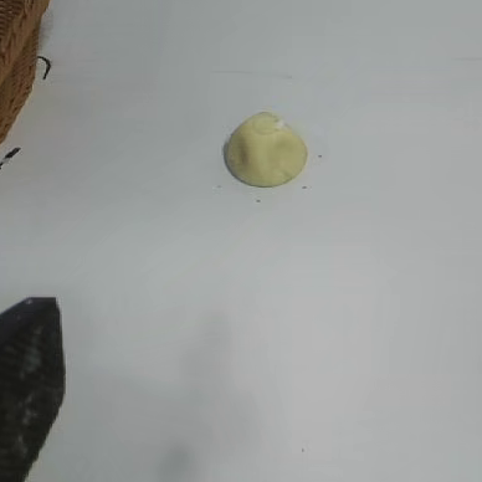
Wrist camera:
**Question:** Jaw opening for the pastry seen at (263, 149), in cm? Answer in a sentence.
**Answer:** The pastry seen at (263, 149) is roughly 5.6 centimeters across.

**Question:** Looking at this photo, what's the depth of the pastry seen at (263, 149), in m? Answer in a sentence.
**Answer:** The pastry seen at (263, 149) has a depth from the camera of 0.461 meters.

